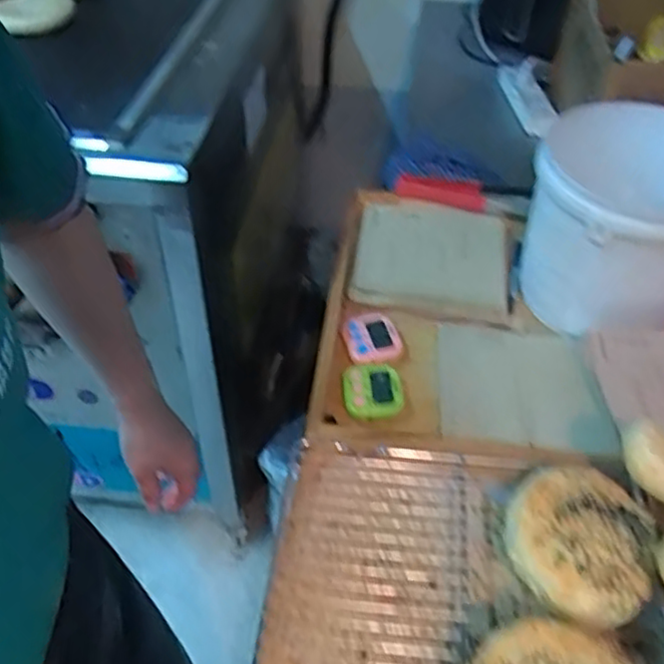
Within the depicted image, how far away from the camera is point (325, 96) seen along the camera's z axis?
69.82 inches

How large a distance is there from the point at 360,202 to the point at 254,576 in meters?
0.878

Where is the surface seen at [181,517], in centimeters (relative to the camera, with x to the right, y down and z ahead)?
(-33.1, 41.0, 149.4)

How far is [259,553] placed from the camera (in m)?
1.450

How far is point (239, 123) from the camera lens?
110.0 centimetres

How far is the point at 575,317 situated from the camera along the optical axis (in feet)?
2.482

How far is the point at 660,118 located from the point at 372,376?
45.1cm

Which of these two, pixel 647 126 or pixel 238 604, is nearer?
pixel 647 126

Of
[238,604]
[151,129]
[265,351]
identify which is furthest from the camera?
[265,351]

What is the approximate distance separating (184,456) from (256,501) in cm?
94.3

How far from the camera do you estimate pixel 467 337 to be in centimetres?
76.6

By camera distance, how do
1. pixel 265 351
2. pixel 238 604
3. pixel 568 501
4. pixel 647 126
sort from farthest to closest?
pixel 265 351
pixel 238 604
pixel 647 126
pixel 568 501

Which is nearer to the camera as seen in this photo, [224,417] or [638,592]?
[638,592]

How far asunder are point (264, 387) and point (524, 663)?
115.4 centimetres

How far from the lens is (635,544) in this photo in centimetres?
50.6

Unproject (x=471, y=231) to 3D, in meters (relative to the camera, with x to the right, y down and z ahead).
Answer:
(0.178, -0.128, 0.869)

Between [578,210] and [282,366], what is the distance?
99.4cm

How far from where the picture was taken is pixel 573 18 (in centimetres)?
111.1

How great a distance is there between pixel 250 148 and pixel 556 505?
814 mm

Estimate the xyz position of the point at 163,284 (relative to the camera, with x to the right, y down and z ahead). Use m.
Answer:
(-0.236, -0.066, 0.947)

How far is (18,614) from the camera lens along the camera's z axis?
30.9 cm

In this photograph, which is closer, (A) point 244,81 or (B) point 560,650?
(B) point 560,650

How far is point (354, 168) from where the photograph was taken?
1822 mm
